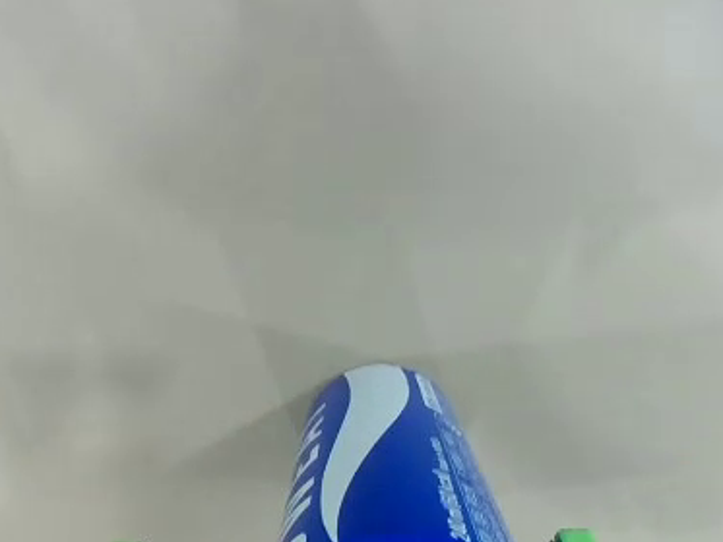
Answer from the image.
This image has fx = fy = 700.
how far apart the surface at 409,14 and the surface at 101,105
Use centimeters.
10.4 centimetres
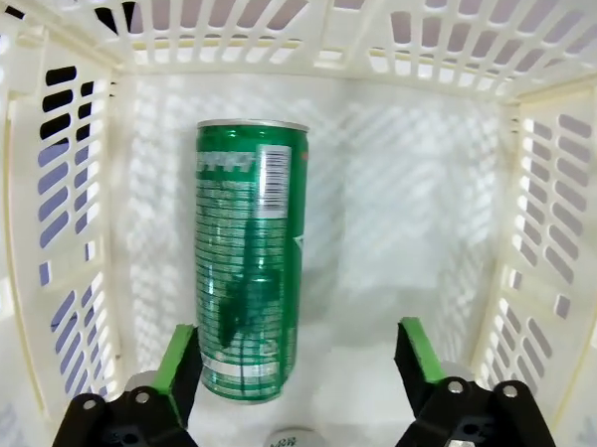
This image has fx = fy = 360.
how far apart the surface at 579,251 and the green drink can at 250,285
Use centimeters.
14.9 centimetres
